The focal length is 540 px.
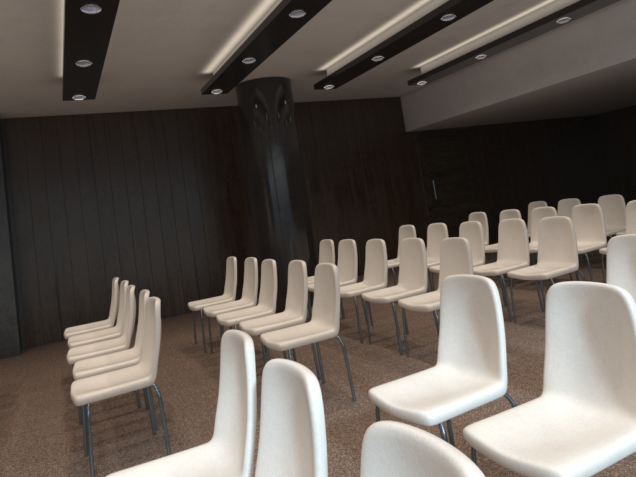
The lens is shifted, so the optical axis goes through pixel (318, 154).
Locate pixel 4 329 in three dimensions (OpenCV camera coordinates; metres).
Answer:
(-3.97, 2.21, 6.88)

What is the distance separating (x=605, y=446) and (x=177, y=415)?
305 cm

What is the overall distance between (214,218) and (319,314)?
4907mm

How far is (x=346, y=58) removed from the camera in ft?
22.9

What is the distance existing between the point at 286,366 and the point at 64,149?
23.9 ft

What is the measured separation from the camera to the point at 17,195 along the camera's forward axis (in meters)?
7.51

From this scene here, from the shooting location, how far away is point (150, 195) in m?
8.27

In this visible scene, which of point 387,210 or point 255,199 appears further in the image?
point 387,210

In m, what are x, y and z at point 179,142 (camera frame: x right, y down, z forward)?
(-2.18, -0.19, 8.57)

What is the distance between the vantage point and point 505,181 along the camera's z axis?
1134 cm

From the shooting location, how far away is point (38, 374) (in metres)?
5.74

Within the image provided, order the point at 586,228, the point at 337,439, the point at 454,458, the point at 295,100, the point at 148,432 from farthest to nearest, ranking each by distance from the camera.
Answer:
the point at 295,100 → the point at 586,228 → the point at 148,432 → the point at 337,439 → the point at 454,458

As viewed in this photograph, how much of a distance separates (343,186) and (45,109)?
4909 mm

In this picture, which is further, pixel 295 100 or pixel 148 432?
pixel 295 100

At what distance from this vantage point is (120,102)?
7.67 m

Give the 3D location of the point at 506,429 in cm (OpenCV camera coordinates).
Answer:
(65, 95, 188)

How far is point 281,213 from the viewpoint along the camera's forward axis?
727cm

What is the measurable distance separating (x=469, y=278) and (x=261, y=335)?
1.87 metres

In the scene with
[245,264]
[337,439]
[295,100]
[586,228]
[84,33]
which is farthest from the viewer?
[295,100]

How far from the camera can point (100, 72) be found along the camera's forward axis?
5344 millimetres

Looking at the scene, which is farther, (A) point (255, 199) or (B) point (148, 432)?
(A) point (255, 199)

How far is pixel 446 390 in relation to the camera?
7.70ft

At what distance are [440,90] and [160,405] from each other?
742 centimetres
